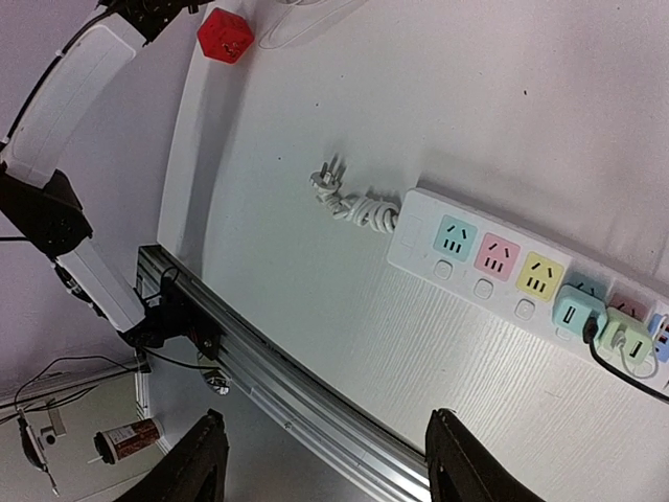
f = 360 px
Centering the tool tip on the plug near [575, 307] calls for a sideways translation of 178 millimetres right.
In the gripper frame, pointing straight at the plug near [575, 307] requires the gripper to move down.
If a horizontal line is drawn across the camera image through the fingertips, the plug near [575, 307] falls above it.
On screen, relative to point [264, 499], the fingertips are higher.
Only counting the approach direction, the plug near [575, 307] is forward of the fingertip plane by 109 millimetres.
